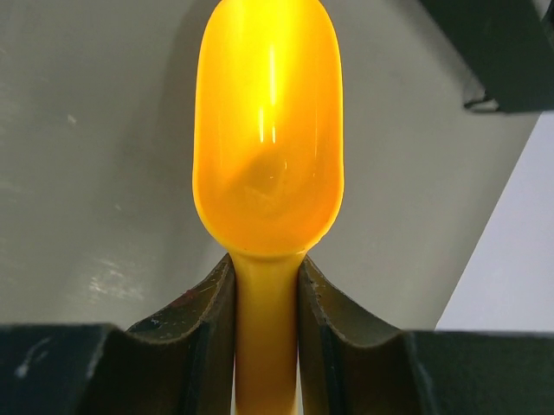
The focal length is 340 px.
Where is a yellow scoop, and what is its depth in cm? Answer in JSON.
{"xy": [268, 181], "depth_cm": 12.2}
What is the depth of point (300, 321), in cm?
11.9
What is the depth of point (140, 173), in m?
0.164
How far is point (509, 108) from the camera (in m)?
0.247
